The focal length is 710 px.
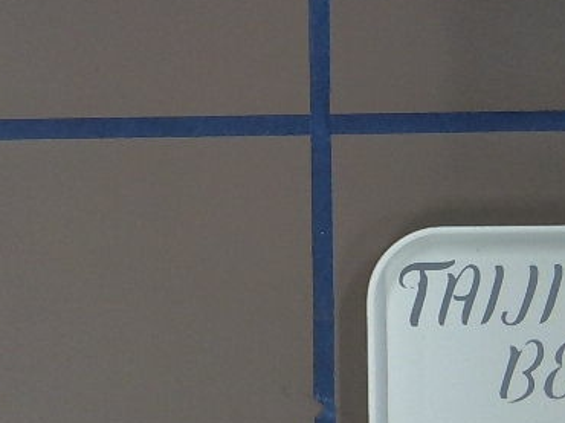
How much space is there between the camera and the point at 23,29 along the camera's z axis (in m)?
0.33

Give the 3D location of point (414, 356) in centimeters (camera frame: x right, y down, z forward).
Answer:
(6.3, 7.0, 34.6)

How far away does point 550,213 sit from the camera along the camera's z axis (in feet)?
1.15

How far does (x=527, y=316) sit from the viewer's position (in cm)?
34.8

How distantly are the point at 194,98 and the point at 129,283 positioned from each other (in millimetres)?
95

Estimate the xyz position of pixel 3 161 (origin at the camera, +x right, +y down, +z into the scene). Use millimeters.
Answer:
(-134, -24, 336)

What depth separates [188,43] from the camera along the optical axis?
33.8 centimetres

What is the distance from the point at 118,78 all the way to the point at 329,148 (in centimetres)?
10.7

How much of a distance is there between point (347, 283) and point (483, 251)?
0.218 ft

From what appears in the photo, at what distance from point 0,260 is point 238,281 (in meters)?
0.12

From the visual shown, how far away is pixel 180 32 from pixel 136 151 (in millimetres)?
61

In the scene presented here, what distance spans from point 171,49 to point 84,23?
1.72 inches

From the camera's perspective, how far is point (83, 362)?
341mm

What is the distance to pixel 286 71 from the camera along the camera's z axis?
0.34 metres

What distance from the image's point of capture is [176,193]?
0.34 metres

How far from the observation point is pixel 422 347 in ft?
1.14

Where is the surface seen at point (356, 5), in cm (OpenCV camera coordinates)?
(3.5, -9.9, 34.2)

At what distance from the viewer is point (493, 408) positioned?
1.143 feet
